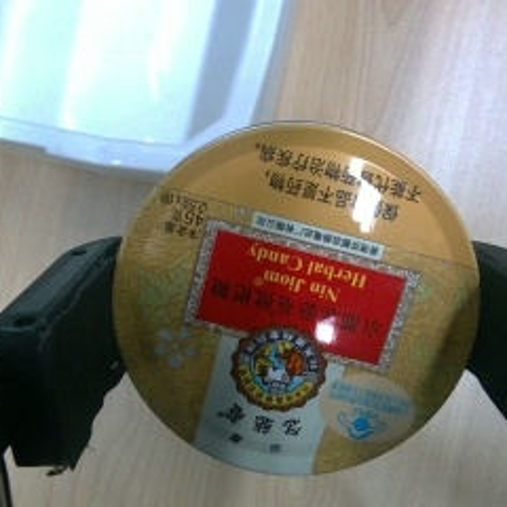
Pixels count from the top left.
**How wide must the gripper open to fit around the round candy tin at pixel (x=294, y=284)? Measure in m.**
approx. 0.066 meters

